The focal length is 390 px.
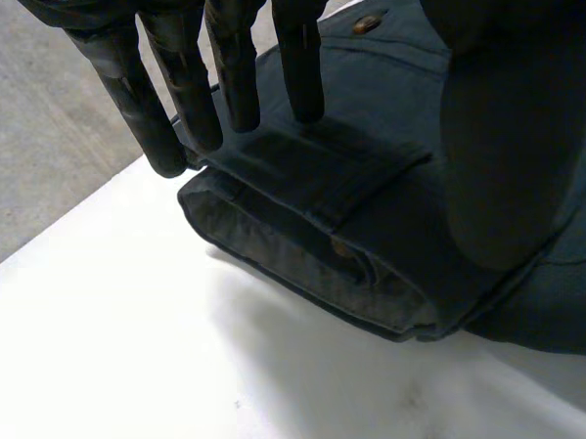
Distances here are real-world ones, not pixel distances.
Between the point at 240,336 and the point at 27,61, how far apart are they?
1.899 feet

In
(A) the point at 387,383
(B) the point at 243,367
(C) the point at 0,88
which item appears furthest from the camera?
(C) the point at 0,88

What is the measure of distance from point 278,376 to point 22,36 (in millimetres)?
635

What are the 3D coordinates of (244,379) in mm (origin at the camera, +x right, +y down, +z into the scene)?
(-30, 99, 236)

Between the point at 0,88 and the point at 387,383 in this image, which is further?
the point at 0,88

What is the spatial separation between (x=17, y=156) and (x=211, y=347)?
53.2 centimetres

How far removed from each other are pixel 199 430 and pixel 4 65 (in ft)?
2.014

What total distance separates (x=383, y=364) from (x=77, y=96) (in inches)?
25.17

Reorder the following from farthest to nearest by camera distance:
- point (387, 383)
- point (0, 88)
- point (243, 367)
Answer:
point (0, 88)
point (243, 367)
point (387, 383)

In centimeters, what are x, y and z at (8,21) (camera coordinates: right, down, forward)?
(-41.0, -28.6, 56.2)

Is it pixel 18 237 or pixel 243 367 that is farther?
pixel 18 237

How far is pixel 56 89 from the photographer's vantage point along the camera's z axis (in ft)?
1.998

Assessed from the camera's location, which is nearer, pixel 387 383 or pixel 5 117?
pixel 387 383

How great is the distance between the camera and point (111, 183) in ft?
2.115

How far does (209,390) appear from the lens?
23.8cm

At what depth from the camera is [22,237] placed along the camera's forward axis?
0.619 metres

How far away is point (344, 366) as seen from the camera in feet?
0.730

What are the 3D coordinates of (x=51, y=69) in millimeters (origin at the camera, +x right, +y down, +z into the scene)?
(-375, -232, 600)

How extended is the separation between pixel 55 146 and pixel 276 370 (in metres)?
0.578

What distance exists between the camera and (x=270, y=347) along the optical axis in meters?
0.248

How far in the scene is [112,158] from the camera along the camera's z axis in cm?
67.4

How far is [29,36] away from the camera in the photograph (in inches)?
22.77

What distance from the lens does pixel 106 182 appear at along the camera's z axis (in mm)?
674
